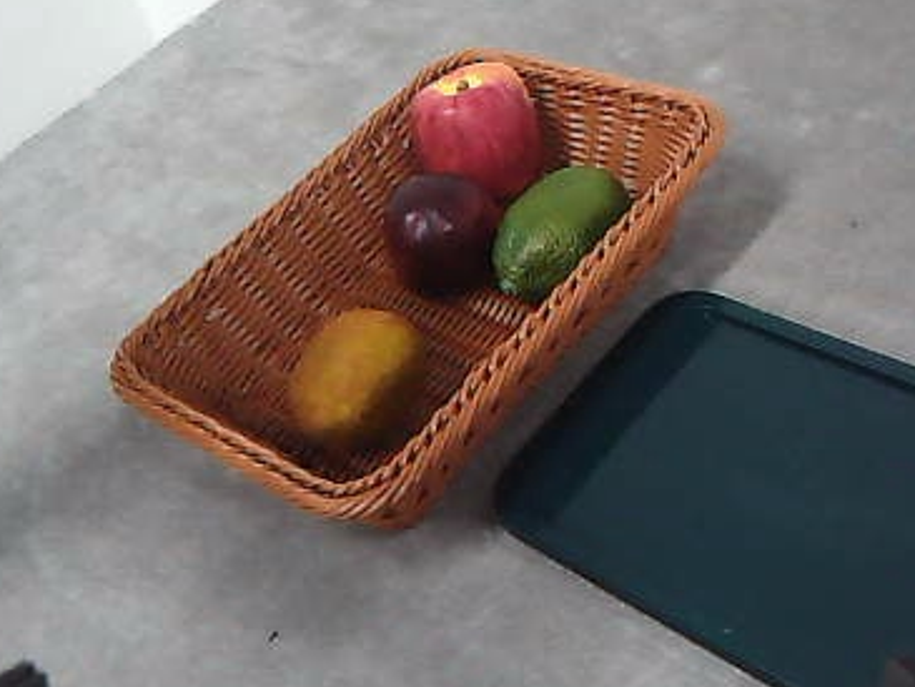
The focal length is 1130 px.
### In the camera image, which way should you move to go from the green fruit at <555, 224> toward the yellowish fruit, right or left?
left

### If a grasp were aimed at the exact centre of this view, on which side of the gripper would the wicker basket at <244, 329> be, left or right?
left

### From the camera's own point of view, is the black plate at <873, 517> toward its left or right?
right

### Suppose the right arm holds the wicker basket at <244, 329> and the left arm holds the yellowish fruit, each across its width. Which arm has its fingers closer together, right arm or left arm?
left arm

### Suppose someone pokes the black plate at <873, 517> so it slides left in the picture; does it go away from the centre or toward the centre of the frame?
toward the centre

